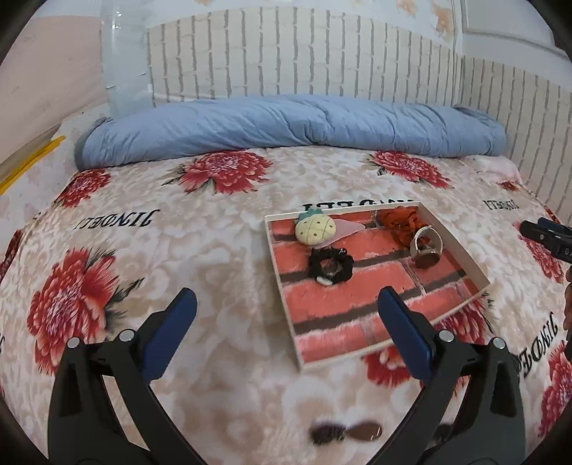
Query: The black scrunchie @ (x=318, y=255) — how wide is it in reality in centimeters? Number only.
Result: 6.1
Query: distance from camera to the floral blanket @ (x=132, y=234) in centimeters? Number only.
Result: 36.0
